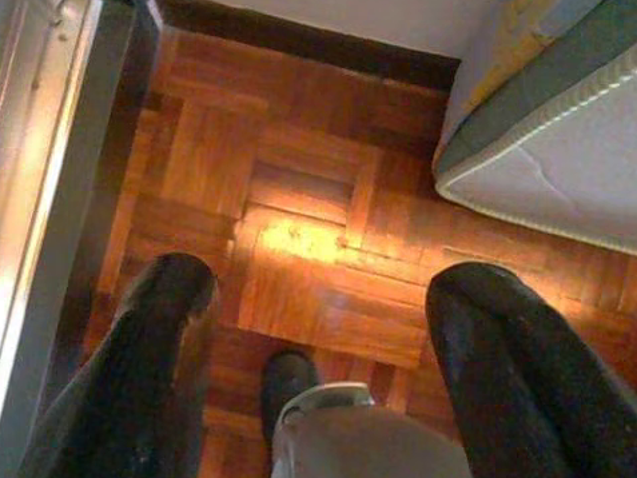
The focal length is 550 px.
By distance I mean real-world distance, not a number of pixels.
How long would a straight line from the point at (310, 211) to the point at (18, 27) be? around 34.8cm
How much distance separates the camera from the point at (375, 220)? around 64.7cm
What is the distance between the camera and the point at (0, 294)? around 49.6cm
